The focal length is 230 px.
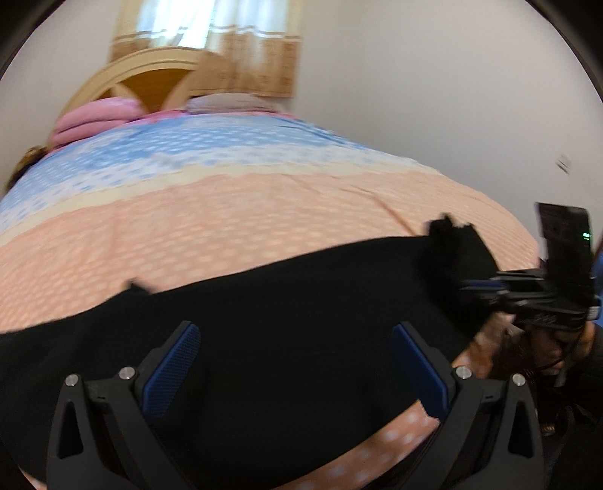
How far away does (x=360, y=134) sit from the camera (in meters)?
1.546

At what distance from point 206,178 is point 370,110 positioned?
1550mm

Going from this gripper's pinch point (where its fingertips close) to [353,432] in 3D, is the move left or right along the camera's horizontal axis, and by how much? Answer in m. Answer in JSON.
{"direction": "right", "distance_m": 0.037}

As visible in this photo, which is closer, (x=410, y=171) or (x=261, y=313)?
(x=261, y=313)

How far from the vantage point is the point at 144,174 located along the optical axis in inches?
14.31

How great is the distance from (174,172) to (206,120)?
0.726 metres

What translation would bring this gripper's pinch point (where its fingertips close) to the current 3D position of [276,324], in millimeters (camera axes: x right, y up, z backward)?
(-12, -10, -21)

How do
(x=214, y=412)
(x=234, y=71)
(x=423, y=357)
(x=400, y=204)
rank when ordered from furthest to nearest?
(x=234, y=71), (x=400, y=204), (x=214, y=412), (x=423, y=357)

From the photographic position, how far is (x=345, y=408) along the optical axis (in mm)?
120

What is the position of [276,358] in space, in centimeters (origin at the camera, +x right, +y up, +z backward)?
(-1.1, -6.3, -13.6)

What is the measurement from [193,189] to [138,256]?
0.162 metres

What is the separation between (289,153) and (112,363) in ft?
1.839

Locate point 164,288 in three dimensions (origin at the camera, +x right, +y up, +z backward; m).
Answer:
(-0.114, -0.027, -0.178)

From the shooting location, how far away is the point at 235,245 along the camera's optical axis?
0.227m

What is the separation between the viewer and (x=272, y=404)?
0.116 meters

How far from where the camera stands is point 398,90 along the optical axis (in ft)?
3.671

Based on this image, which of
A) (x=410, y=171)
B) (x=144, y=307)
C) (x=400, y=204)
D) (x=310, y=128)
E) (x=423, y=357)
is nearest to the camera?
(x=423, y=357)

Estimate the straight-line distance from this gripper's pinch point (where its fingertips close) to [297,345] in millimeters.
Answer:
26

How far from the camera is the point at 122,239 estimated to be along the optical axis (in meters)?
0.220

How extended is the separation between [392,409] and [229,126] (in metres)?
0.964

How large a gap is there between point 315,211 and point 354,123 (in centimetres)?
165.1

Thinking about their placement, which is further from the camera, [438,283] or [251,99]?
[251,99]

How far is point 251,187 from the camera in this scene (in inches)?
13.64

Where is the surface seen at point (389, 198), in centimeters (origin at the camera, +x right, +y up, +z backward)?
(16.7, 10.6, -37.7)

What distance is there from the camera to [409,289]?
192 mm

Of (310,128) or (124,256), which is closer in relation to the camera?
(124,256)

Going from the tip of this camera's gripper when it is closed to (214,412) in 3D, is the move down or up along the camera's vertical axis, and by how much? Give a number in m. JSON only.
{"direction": "down", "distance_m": 0.053}
